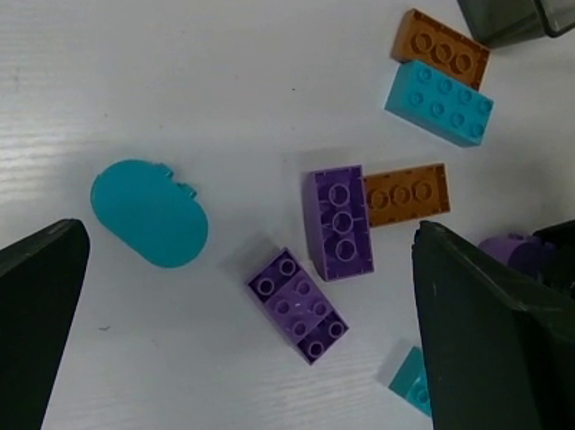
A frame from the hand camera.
Suppose the image were accidentally flipped top-to-bottom. On which side of centre would the teal oval lego seen at x=151, y=211 then be, left or right?
=> left
If the photo were rotated 180 degrees, which side would the teal brick seen at x=428, y=99 end up on, left or right?
=> left
If someone viewed this photo upside down, would the teal brick seen at x=428, y=99 look lower than the purple brick seen at x=336, y=218 to them?
=> yes
Putting the purple brick seen at x=336, y=218 into the spot the teal oval lego seen at x=151, y=211 currently occupies means moving it which way in the image, left or right?
=> left
If the purple brick seen at x=336, y=218 were nudged slightly to the left from the camera's view, would the purple brick seen at x=336, y=218 and the teal brick seen at x=428, y=99 end up closer together or further apart?
=> further apart
Which is safer from a crop that removes the top part of the photo, the teal brick seen at x=428, y=99 or the teal oval lego seen at x=151, y=211?
=> the teal oval lego
